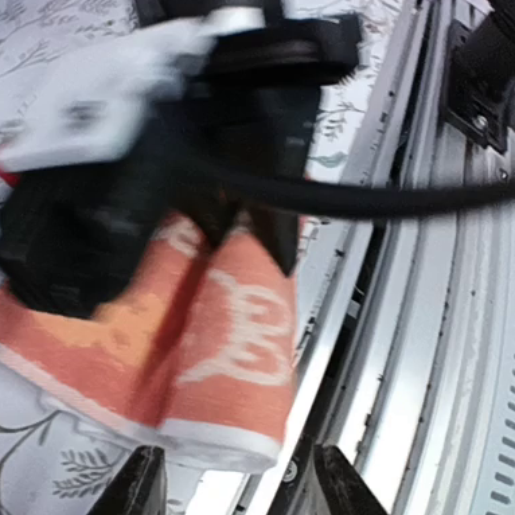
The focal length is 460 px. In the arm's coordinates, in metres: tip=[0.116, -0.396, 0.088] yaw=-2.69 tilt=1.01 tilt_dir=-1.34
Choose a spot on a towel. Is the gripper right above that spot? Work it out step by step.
Towel: at (155, 354)
Going straight down, the gripper lands at: (167, 469)
Error right in the image ≈ -0.009 m
Error up in the image ≈ 0.044 m
Image right, in the arm's axes = (cos(yaw), sin(yaw)) = (cos(-2.69), sin(-2.69)) = (-0.900, -0.436)
Image up, in the arm's axes = (-sin(yaw), cos(yaw)) = (0.436, -0.900)
Move = error right * image right + error up * image up = -0.009 * (-0.900, -0.436) + 0.044 * (0.436, -0.900) = (0.027, -0.036) m
Goal = tip + move = (0.116, -0.396) + (0.027, -0.036) = (0.143, -0.432) m
Distance to move = sqrt(0.027^2 + (-0.036)^2) = 0.045 m
Lined up (within 0.02 m)? 0.045 >= 0.02, so no
